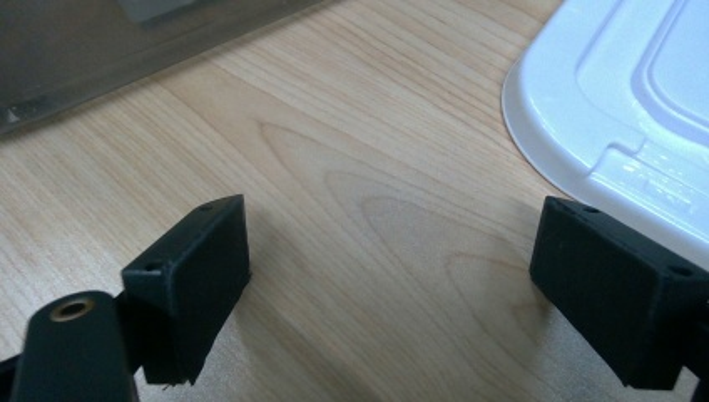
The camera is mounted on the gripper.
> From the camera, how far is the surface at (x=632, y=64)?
127 millimeters
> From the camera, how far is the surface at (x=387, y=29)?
148 millimeters
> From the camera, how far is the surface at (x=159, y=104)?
130 millimeters
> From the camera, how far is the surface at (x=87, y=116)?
128 millimeters
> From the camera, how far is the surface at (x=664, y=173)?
104 millimeters
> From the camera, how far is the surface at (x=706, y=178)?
104 millimeters
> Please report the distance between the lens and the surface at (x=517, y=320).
95 millimeters
